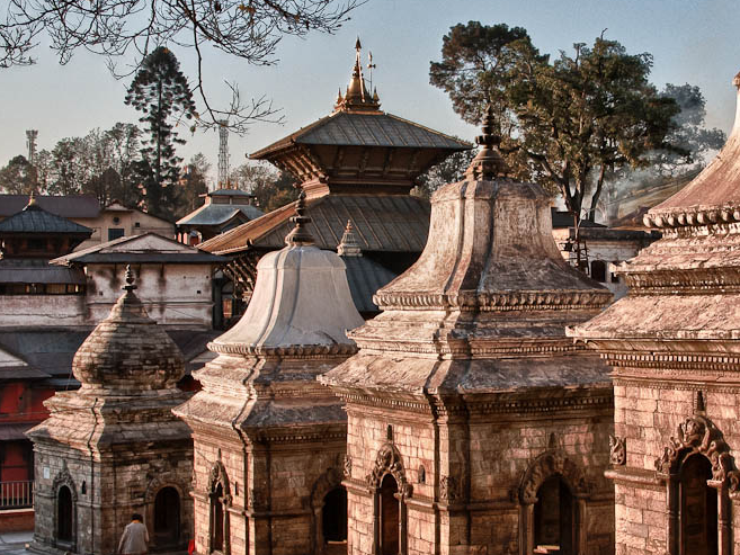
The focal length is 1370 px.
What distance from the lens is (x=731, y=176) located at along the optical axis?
10970mm

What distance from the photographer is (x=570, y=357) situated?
14.0 m

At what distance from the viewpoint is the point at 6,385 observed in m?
36.8

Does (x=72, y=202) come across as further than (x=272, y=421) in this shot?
Yes

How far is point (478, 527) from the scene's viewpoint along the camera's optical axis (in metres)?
13.4

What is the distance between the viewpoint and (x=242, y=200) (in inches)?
2626

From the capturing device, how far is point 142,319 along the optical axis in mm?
22951

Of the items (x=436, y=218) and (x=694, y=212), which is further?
(x=436, y=218)

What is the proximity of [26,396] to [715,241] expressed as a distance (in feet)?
95.4

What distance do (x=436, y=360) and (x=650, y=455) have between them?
10.7 feet

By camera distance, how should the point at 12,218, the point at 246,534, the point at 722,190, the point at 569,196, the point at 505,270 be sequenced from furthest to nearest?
the point at 12,218 → the point at 569,196 → the point at 246,534 → the point at 505,270 → the point at 722,190

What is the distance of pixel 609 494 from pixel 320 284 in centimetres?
570

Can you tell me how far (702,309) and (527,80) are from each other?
26.9 metres

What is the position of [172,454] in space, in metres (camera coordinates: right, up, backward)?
(-3.11, -2.80, -21.80)

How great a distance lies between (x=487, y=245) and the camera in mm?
14671

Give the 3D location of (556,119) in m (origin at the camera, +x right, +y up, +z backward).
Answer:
(4.91, 4.14, -35.99)

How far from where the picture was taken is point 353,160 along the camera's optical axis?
38.4 meters

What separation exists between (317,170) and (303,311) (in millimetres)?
21116

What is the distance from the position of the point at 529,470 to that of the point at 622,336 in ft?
9.45

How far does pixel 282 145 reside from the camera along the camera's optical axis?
126 feet

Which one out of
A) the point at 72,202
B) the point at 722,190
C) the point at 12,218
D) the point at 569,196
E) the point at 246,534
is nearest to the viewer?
the point at 722,190

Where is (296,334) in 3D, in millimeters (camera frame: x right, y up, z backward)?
(-930, -732, -17525)

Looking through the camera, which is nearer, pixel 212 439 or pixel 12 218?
pixel 212 439
